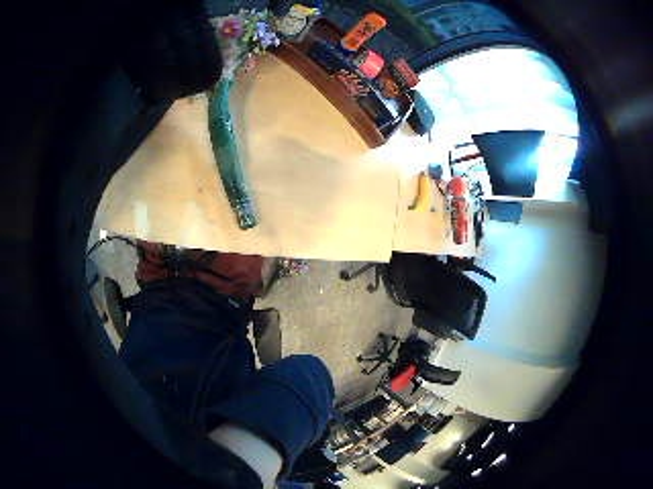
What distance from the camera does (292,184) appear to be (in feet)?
0.77

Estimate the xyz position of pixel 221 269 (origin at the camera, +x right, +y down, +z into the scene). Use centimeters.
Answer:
(-25.3, 11.0, 31.4)

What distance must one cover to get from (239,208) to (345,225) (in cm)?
18.1

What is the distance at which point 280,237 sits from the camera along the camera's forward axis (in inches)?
8.92

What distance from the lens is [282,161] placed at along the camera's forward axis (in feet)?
0.74

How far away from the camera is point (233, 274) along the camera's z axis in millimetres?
326

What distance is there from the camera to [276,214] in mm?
223

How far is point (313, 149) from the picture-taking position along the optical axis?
0.832ft

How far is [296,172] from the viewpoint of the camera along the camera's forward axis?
0.785 feet

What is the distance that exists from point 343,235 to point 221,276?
297mm

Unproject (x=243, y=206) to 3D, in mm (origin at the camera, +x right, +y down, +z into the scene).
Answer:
(-111, -21, 189)

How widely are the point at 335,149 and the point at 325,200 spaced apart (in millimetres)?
101

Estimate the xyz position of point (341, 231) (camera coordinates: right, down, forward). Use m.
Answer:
(0.022, 0.015, 0.286)

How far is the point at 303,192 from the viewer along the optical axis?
0.804 ft

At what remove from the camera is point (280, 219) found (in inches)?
8.93
